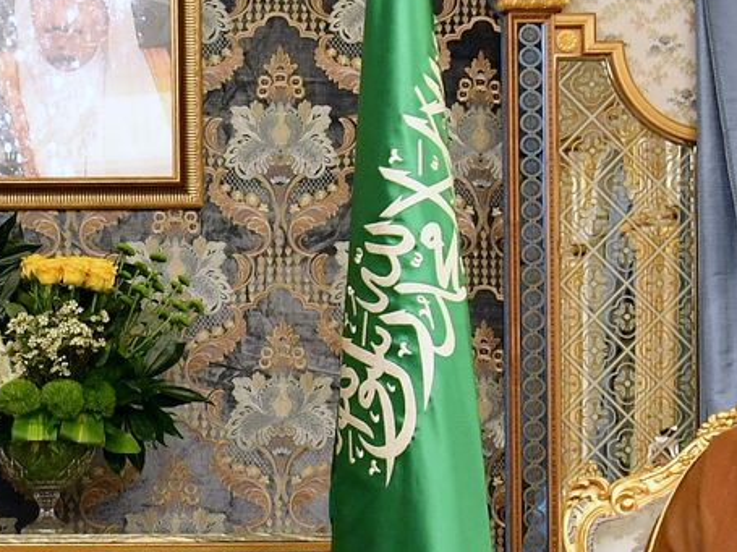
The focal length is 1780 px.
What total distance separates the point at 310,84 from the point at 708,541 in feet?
5.59

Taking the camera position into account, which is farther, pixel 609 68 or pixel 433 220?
pixel 609 68

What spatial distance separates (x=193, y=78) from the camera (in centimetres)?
430

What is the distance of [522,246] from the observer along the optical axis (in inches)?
169

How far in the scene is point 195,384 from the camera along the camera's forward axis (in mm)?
4278

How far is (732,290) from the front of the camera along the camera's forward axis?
4.21 m

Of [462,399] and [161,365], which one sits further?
[161,365]

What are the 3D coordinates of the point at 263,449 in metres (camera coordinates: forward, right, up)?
(4.28, -0.25, -0.42)

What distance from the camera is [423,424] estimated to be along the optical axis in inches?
127

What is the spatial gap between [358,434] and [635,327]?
122cm

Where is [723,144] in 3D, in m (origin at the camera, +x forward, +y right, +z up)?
(4.26, 0.83, 0.31)

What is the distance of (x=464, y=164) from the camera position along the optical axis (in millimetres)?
4349

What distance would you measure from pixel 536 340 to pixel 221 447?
0.80 m

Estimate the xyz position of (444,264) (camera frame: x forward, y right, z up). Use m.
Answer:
(3.27, 0.14, 0.02)

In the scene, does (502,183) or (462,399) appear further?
(502,183)

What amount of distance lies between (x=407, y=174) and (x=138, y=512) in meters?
1.37

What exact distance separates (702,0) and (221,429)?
154cm

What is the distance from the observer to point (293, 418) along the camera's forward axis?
430 centimetres

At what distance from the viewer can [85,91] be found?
4.28 metres

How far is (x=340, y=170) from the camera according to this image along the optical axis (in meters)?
4.35

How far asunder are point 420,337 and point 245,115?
128cm
